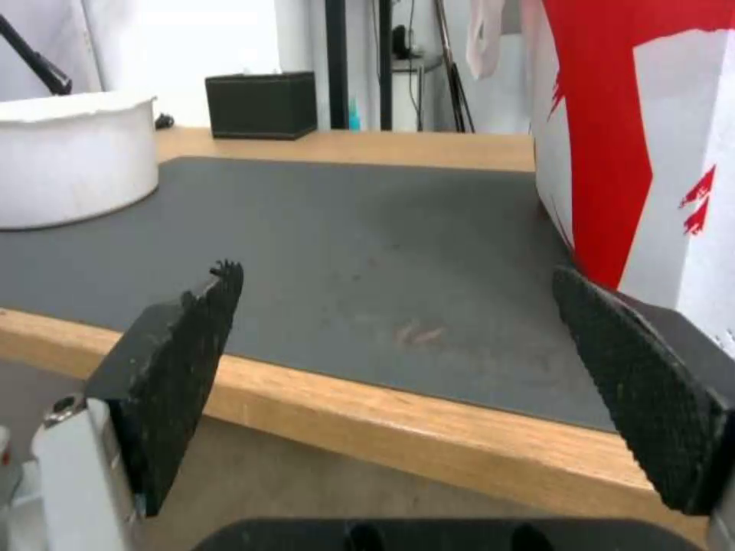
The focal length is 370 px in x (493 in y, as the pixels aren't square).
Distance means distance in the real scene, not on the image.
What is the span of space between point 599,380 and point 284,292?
0.800 ft

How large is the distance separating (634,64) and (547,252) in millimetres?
175

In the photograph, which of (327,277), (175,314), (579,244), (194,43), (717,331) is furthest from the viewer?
(194,43)

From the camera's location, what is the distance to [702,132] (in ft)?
0.546

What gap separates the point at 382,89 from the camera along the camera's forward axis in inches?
57.73

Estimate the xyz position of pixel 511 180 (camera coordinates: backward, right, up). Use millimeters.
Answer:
(-502, 193, 92)

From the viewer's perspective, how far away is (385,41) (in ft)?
4.581

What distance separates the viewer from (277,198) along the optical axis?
47.8 cm

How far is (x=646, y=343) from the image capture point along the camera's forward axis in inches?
3.31

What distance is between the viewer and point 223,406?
0.809 ft

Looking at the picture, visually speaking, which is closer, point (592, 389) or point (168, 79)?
point (592, 389)

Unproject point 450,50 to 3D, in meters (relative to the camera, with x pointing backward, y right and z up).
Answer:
(-2.595, 0.573, 1.156)

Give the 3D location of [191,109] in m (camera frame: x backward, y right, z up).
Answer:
(-0.965, -0.464, 0.317)

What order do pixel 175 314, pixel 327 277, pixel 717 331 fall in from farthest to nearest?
pixel 327 277 > pixel 717 331 > pixel 175 314

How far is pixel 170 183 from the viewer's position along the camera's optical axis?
0.555m

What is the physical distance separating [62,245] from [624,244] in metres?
0.512

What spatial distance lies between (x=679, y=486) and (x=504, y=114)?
3.043m

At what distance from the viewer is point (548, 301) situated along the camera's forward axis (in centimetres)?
28.6

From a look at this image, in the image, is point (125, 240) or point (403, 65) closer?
point (125, 240)

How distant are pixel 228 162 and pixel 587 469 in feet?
2.010

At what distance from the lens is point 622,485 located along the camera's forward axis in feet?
0.608

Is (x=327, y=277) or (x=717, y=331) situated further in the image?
(x=327, y=277)

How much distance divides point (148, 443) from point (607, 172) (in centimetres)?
23.5
